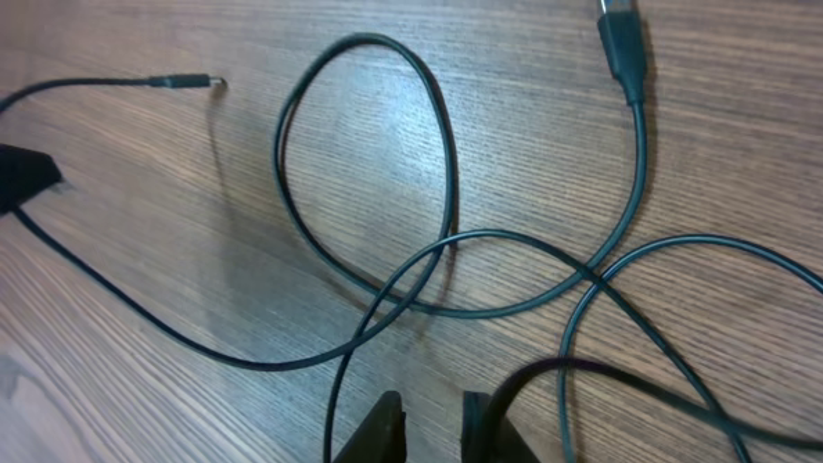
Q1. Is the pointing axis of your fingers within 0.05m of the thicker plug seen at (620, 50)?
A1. No.

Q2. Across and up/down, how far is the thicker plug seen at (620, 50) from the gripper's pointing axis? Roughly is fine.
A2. Right 0.07m, up 0.07m.

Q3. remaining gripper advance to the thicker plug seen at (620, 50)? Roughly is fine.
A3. About 0.12m.

